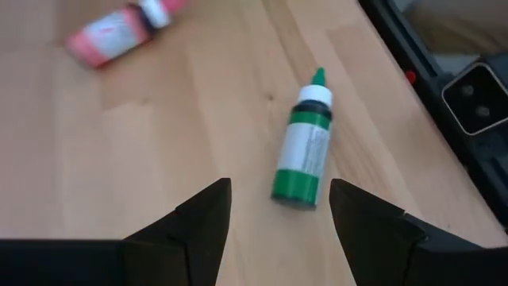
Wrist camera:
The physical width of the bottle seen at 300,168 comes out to 3 cm.
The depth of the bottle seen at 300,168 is 18 cm.
